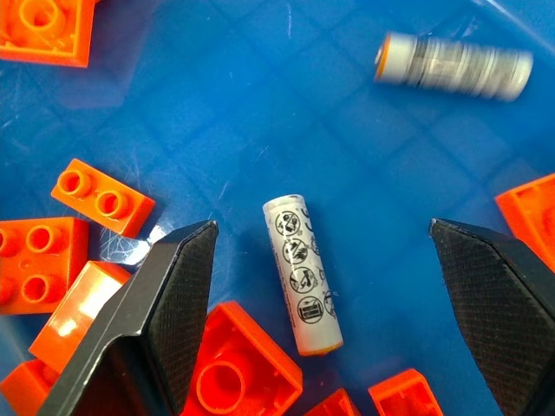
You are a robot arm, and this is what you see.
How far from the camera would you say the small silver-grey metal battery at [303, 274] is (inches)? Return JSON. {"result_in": 4.2}
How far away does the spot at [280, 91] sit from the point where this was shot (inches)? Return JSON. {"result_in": 5.3}
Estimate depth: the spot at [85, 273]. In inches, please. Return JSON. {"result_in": 4.1}
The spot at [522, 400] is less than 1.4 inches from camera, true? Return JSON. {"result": false}
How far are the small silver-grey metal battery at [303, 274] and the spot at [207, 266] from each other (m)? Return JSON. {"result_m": 0.032}
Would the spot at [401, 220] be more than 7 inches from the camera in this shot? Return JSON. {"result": false}
